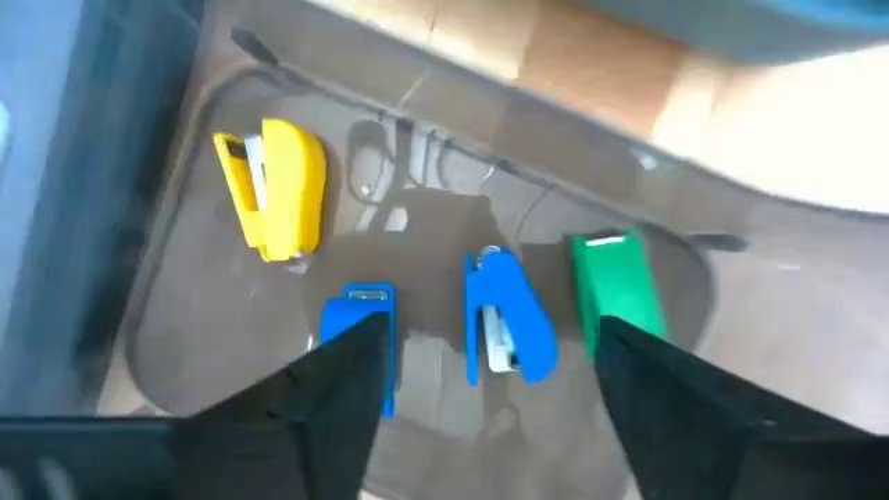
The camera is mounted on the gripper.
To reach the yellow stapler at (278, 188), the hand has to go left.
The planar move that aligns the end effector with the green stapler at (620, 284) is 1.4 in to the right and 0.2 in up.
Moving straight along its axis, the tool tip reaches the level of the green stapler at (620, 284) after 0.6 in.
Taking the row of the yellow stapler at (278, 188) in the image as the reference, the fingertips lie below it.
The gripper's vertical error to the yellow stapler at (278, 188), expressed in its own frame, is 1.2 in up.
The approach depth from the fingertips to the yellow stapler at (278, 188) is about 0.8 in.
